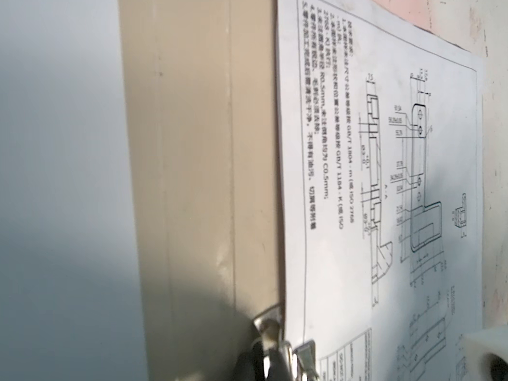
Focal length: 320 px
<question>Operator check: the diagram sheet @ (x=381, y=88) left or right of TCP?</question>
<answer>right</answer>
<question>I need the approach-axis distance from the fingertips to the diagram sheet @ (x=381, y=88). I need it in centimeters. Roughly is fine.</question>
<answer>about 9 centimeters</answer>
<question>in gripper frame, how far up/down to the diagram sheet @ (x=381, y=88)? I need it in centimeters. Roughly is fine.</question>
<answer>up by 6 centimeters</answer>
